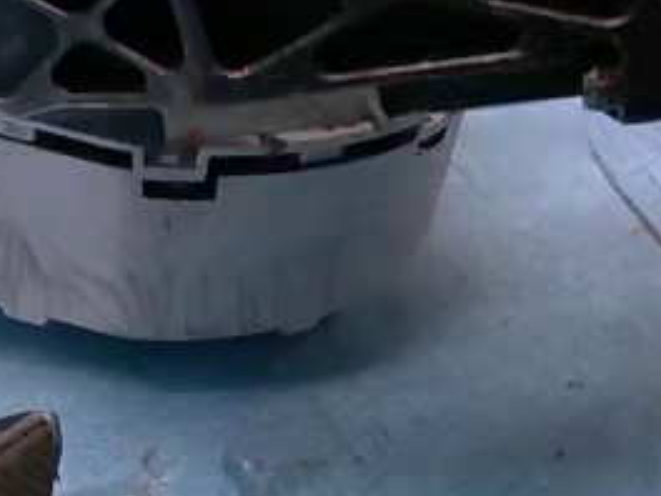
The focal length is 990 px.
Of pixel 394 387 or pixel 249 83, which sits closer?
pixel 249 83

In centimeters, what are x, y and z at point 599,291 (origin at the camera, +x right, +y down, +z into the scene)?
(4.5, 0.8, 16.7)

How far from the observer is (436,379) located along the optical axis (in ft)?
0.462

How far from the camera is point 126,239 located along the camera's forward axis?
0.120 metres

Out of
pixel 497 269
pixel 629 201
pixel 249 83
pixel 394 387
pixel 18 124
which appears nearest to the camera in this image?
pixel 249 83

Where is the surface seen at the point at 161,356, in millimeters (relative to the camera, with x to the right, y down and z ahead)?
(-23, 15, 135)

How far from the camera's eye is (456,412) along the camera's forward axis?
0.136 m

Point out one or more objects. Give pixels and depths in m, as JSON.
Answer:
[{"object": "motor housing", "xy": [131, 241], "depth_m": 0.120}]

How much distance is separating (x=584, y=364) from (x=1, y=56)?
9.5 cm

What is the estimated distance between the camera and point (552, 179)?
19.5 cm

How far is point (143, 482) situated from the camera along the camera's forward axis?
115 millimetres

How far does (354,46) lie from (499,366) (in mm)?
72

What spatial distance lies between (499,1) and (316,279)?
5.7 cm

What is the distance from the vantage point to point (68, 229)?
12.0cm

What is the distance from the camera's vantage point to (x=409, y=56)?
87 mm

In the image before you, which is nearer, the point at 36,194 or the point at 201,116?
the point at 201,116

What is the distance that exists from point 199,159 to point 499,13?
0.043 m

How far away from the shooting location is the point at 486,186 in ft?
0.614
